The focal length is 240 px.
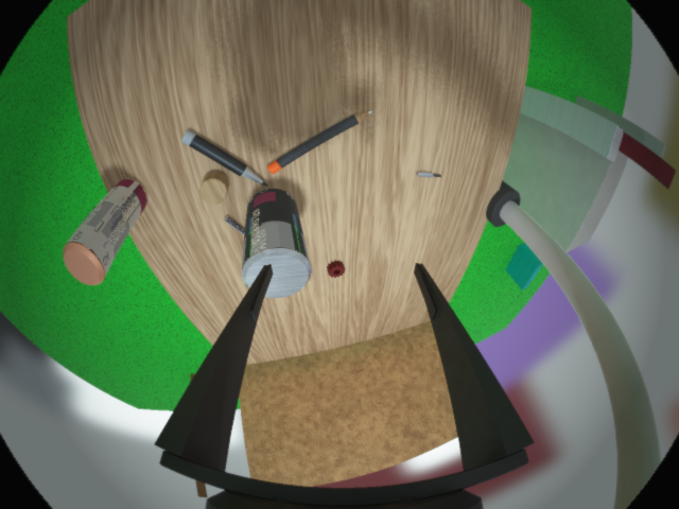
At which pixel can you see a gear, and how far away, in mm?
(335,268), 384 mm

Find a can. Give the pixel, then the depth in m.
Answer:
(275, 243), 0.198 m

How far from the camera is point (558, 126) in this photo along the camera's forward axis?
656mm

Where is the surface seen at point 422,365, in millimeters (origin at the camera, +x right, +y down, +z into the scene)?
(246, 328, 624)

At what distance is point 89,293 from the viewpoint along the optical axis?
3.701 ft

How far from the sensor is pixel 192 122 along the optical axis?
0.195 m

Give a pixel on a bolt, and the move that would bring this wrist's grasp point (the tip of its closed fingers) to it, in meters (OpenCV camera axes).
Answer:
[234, 225], offset (-0.138, -0.047, 0.141)

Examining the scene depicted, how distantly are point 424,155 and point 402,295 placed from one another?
0.322m

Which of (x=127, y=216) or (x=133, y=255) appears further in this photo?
(x=133, y=255)

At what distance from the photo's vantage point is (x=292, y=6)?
14.0cm

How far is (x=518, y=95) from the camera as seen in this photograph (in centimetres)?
24.8

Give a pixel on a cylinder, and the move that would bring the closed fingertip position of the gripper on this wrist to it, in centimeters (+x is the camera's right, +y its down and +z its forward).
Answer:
[214,188], offset (-14.1, -8.3, 8.7)

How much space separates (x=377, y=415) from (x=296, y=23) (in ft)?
2.508

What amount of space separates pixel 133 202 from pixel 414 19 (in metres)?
0.380

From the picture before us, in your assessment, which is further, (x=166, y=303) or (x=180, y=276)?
(x=166, y=303)

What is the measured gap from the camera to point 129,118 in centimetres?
16.0

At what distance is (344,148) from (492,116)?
0.246m

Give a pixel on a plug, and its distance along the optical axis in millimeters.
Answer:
(427,174), 312 millimeters

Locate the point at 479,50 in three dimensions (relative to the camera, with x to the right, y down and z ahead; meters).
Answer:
(0.187, -0.274, 0.196)

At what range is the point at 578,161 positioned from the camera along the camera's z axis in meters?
0.751

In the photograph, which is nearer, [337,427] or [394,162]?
[394,162]

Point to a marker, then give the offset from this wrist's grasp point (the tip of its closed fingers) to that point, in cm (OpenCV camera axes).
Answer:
(316,141), offset (-2.8, -13.3, 9.5)

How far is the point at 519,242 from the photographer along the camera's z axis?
2145 millimetres
